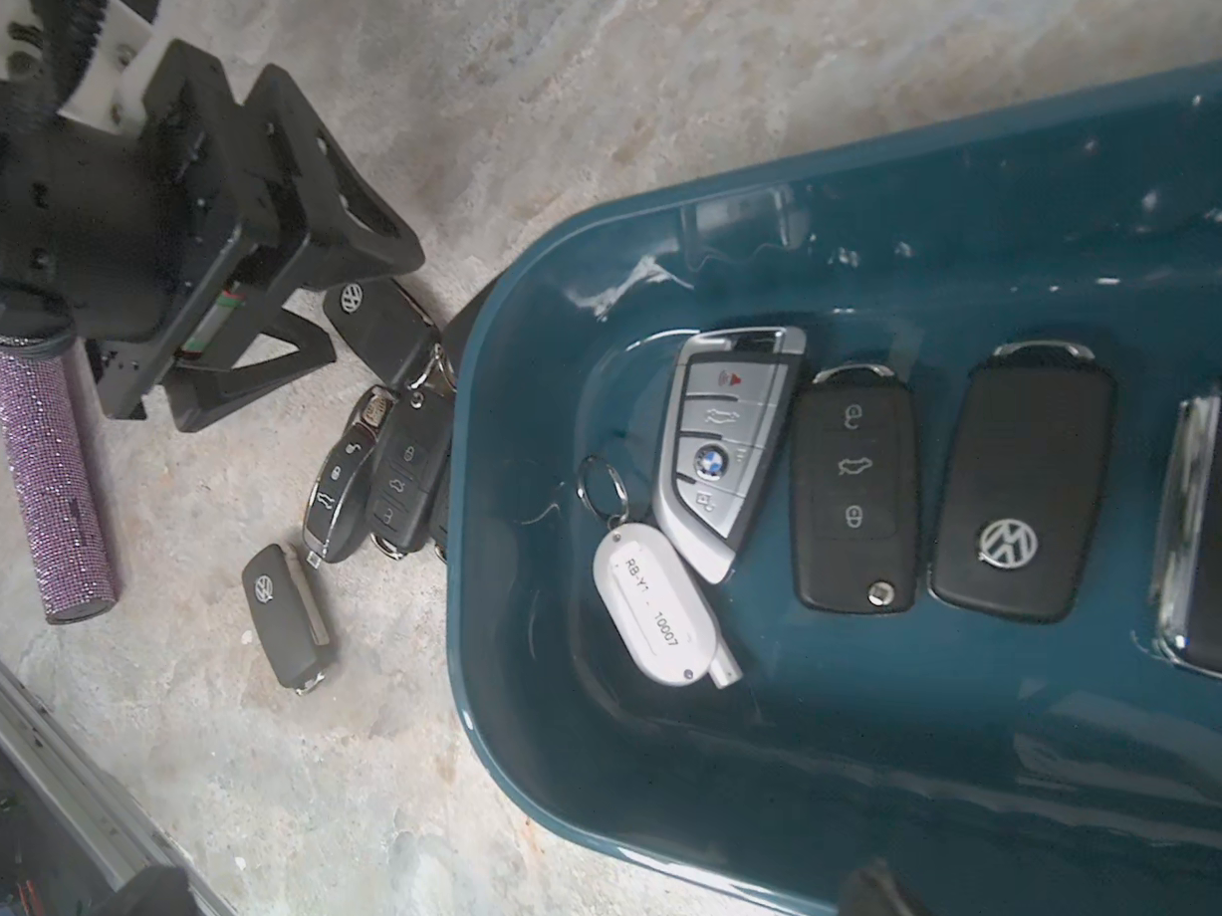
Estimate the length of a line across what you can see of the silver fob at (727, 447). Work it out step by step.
Actual size ≈ 3.6 cm
Endpoints: (664, 429), (772, 461)
Apparent size = √((772 − 664)² + (461 − 429)²) = 113 px
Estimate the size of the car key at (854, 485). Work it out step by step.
Actual size ≈ 6.9 cm
Endpoints: (853, 363), (856, 613)
Apparent size = √((856 − 853)² + (613 − 363)²) = 250 px
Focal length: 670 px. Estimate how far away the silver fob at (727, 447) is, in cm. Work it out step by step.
Depth = focal length × actual size / apparent size = 670 × 3.6 / 113 = 21.3 cm
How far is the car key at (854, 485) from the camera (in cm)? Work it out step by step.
Depth = focal length × actual size / apparent size = 670 × 6.9 / 250 = 18.5 cm
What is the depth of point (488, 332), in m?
0.206
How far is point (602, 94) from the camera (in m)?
0.266
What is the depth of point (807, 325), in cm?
21.8
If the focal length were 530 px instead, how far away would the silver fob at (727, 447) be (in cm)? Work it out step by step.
Depth = focal length × actual size / apparent size = 530 × 3.6 / 113 = 16.9 cm
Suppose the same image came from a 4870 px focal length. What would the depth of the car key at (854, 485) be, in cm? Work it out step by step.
Depth = focal length × actual size / apparent size = 4870 × 6.9 / 250 = 134.4 cm
